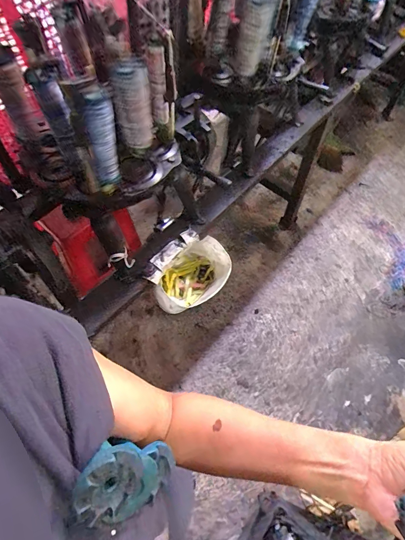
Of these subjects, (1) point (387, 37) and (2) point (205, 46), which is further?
(1) point (387, 37)

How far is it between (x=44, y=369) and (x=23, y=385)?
0.045ft

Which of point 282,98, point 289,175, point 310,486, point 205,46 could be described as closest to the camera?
point 310,486

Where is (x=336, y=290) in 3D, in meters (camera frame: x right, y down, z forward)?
(0.609, 0.091, 1.478)

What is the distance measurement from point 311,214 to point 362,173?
42.6cm

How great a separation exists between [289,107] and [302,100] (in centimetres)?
4.7

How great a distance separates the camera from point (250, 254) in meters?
1.585

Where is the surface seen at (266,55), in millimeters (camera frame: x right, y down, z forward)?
(150, -500, 760)

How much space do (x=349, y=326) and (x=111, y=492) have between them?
1370 millimetres

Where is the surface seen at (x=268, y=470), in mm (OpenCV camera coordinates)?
(60, 183, 297)

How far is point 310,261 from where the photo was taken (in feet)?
5.053

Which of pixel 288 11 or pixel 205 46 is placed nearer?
pixel 288 11

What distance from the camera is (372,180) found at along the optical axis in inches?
69.61

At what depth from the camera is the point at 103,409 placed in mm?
238

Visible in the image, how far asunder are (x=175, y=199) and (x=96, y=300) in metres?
0.898

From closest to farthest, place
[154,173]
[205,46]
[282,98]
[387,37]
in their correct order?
[154,173], [205,46], [282,98], [387,37]

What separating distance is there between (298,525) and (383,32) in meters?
1.623

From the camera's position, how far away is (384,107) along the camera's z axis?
1964 mm

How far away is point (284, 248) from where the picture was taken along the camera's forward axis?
1.608 meters

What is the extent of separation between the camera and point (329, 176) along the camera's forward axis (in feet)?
5.849

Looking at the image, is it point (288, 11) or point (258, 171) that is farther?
point (258, 171)

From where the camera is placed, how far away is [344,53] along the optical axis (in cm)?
107.4

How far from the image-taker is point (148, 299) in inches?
52.06
